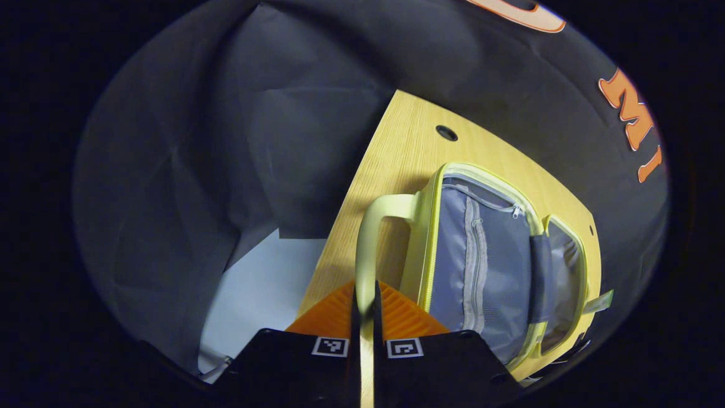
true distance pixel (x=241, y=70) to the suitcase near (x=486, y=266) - 65 cm
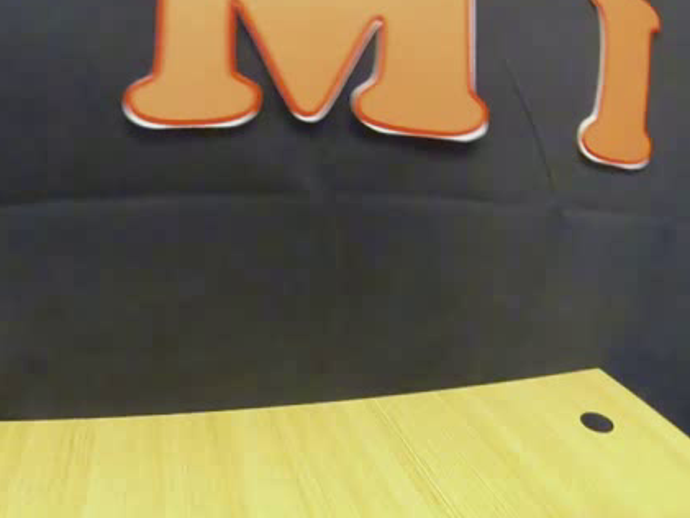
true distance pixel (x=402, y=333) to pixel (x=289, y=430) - 19 cm
